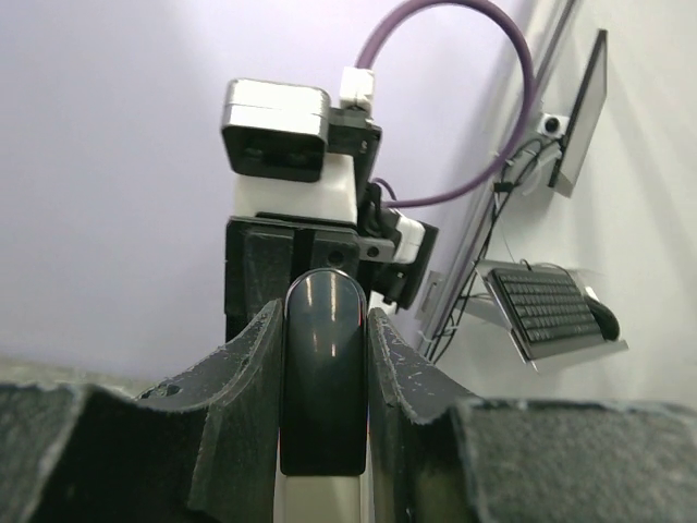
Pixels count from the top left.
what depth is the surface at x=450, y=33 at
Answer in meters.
0.684
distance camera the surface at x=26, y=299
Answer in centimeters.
69.1
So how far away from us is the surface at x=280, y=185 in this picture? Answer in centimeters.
19.2
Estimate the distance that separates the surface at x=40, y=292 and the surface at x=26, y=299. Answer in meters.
0.026
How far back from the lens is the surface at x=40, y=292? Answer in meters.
0.691
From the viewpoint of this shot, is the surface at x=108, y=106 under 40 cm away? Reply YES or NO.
NO
